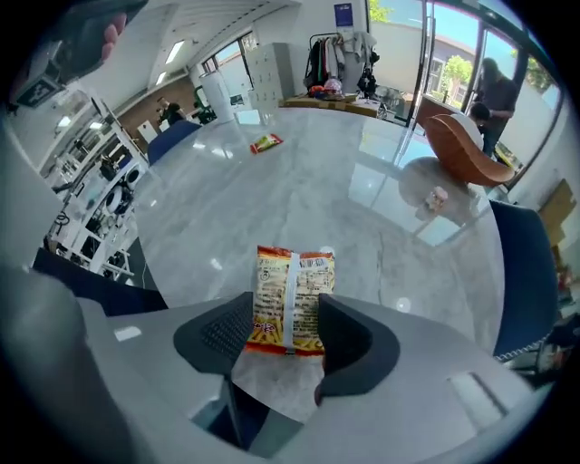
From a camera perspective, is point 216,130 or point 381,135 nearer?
point 381,135

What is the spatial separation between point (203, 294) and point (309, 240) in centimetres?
14.6

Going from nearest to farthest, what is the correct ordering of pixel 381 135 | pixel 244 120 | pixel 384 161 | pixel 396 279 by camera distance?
pixel 396 279
pixel 384 161
pixel 381 135
pixel 244 120

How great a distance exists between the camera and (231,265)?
0.521ft

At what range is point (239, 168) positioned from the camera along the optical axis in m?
0.264

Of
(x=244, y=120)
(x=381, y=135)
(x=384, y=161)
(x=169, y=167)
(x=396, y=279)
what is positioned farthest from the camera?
(x=244, y=120)

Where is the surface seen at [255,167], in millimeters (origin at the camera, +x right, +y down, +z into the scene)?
(-64, -121, 256)

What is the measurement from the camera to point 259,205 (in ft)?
0.658

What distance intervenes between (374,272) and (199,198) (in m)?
0.301

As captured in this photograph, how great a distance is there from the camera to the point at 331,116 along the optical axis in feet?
1.194

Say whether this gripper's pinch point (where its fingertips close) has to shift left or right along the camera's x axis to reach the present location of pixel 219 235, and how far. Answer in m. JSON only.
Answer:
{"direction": "left", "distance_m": 0.089}

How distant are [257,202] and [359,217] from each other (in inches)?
5.74

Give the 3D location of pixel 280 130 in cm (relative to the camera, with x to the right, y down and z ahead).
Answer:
(-1.9, -27.2, 33.7)

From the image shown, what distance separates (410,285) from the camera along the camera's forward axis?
0.114 meters

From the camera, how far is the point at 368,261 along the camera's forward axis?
0.448 ft

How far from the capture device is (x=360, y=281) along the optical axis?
0.419 ft

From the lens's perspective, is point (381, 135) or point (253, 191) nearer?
point (253, 191)

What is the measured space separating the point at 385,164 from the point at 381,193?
88 mm

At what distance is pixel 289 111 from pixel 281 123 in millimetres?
154

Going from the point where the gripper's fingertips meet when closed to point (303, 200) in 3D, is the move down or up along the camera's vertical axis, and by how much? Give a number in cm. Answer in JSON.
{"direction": "up", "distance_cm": 9.2}

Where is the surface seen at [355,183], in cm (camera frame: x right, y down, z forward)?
(10.7, -7.0, 19.7)

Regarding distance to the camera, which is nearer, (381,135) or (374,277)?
(374,277)

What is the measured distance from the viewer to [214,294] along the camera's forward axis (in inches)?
5.59

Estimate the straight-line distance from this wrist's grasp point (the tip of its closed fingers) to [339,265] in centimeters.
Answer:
7.2

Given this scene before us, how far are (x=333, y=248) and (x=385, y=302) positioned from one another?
0.263 feet

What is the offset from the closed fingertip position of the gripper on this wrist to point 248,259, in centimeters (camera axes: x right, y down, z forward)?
(-4.0, -1.5, 5.3)

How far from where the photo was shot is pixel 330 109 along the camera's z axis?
131.8 centimetres
